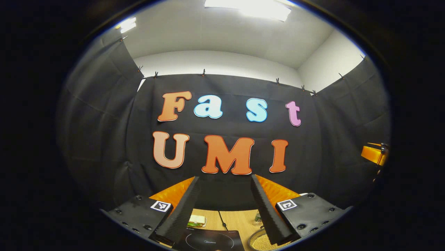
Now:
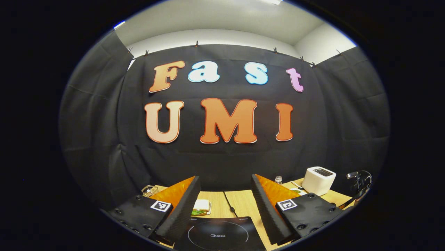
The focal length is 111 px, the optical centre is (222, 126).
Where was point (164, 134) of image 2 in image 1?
[170, 161]
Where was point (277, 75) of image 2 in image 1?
[277, 110]
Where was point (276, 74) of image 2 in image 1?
[275, 109]
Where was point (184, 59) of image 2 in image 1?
[191, 89]
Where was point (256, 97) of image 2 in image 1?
[254, 135]
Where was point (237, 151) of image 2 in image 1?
[233, 180]
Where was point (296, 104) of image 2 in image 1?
[292, 139]
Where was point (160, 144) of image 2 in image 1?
[165, 168]
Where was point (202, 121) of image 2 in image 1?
[205, 154]
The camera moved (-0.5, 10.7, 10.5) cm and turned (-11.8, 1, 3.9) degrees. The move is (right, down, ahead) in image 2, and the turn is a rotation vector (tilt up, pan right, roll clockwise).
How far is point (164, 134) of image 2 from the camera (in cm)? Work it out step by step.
Match in image 1: (170, 161)
Lens distortion: too large to triangulate
Estimated depth: about 66.4 cm
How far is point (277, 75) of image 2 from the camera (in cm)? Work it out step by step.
Match in image 1: (277, 110)
Lens distortion: too large to triangulate
Estimated depth: about 74.5 cm
